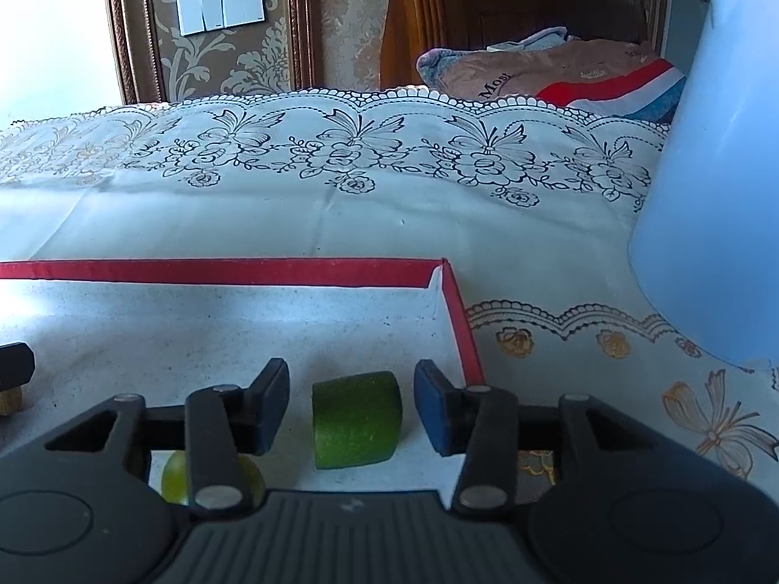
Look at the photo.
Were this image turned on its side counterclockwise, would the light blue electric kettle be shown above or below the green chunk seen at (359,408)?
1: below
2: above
2: above
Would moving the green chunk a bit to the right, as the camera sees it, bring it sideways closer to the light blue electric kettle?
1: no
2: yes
2: yes
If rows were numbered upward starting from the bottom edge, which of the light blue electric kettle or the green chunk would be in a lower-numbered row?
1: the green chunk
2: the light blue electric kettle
1: the green chunk
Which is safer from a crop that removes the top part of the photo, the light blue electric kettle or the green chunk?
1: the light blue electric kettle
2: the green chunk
2: the green chunk
